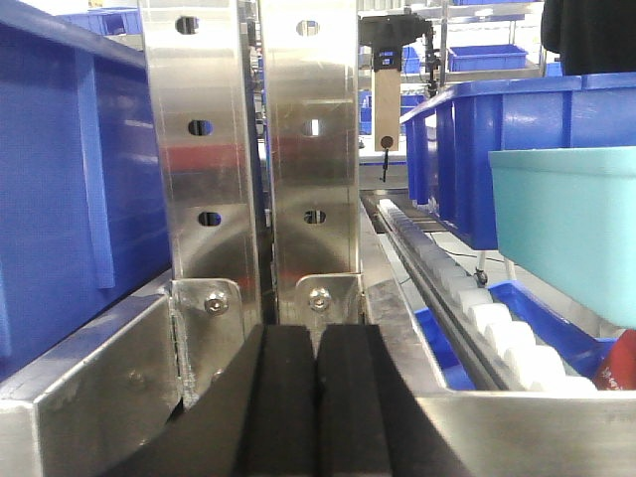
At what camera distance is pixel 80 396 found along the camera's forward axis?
0.603ft

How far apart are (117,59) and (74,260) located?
126 mm

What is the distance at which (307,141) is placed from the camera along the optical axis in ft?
0.806

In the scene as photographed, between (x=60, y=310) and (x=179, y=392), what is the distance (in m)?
0.080

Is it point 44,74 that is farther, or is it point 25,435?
point 44,74

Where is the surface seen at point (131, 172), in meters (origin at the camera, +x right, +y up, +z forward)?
(-0.123, 0.031, 0.345)

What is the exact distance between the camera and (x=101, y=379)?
0.200 m

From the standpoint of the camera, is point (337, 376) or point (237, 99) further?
point (237, 99)

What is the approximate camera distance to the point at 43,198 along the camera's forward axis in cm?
25.5

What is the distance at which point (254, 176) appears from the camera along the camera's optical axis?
25.0cm

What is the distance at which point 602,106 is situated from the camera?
46.5 cm

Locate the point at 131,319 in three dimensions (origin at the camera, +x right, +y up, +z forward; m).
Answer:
(-0.081, -0.047, 0.227)

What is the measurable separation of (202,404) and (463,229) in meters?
0.506

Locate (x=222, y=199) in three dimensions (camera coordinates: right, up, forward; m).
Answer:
(-0.043, 0.009, 0.250)

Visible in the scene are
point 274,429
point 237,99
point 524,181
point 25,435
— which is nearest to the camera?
point 274,429

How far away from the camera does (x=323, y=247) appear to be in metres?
0.258

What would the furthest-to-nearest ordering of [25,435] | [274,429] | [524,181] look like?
1. [524,181]
2. [25,435]
3. [274,429]

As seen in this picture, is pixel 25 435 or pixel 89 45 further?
pixel 89 45

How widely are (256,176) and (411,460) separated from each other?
0.197 meters

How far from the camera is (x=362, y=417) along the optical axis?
75 mm

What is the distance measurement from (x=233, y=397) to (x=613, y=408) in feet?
0.454

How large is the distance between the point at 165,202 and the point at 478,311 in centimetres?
23.6

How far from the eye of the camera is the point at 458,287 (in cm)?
41.9
